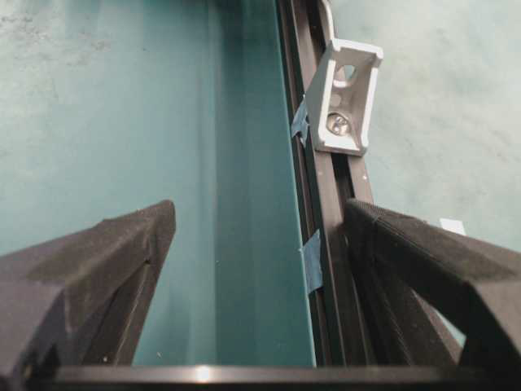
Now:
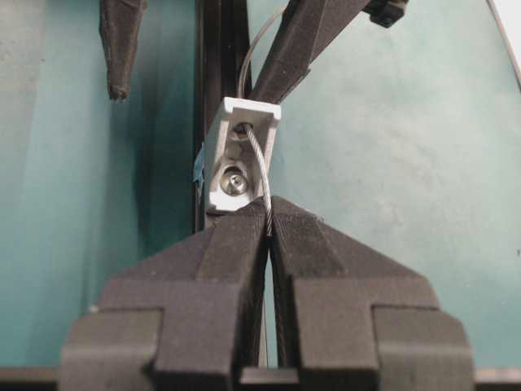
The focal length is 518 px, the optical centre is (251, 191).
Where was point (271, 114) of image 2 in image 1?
[374, 54]
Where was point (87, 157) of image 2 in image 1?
[188, 125]
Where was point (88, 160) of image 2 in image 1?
[189, 128]
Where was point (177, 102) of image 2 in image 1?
[263, 84]
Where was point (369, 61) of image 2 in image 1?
[432, 57]
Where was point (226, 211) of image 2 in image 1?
[334, 147]
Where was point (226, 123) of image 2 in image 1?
[334, 63]
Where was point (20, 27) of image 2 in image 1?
[121, 21]
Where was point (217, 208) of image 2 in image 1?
[326, 144]
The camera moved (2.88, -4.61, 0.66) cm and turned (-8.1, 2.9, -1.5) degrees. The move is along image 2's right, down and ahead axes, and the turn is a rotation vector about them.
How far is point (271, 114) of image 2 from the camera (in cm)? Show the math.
Match in image 1: (374, 54)
Lens distortion: small
Corrected for the turn = (374, 54) rotated by (8.1, -2.9, 1.5) degrees = (356, -23)
Disparity in y = -23 - 114 = -137 px
Pixels from centre = -23 - 191 = -214 px
Depth = (focal length * move down - pixels from centre * move ahead) / disparity = (518 * (-4.61) - (-214) * 0.66) / (-137) = (-2387.98 - (-141.24)) / (-137) = -2246.74 / (-137) = 16.4 cm
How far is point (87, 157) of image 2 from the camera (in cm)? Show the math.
Match in image 1: (188, 125)
Lens distortion: small
Corrected for the turn = (188, 125) rotated by (8.1, -2.9, 1.5) degrees = (162, 46)
Disparity in y = 46 - 157 = -111 px
Pixels from centre = 46 - 191 = -145 px
Depth = (focal length * move down - pixels from centre * move ahead) / disparity = (518 * (-4.61) - (-145) * 0.66) / (-111) = (-2387.98 - (-95.7)) / (-111) = -2292.28 / (-111) = 20.7 cm
